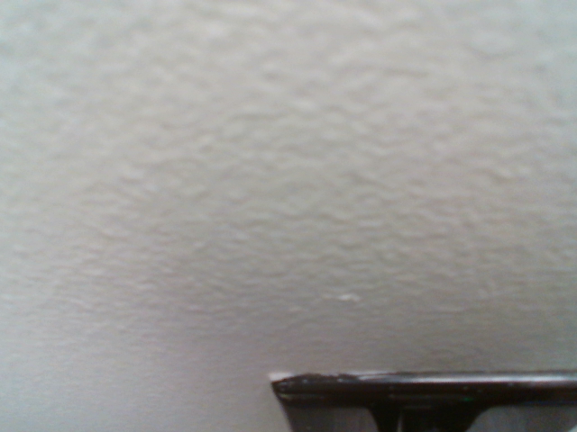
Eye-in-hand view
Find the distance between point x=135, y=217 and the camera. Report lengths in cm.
Roughly 6.7 cm.
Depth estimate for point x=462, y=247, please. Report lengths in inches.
Close to 2.8 in.
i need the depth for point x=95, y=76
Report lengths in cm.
Roughly 5.0 cm from the viewpoint.
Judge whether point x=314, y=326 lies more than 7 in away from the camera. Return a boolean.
false
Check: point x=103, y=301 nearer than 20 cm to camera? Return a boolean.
true
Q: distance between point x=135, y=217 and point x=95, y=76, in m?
Around 0.022 m.
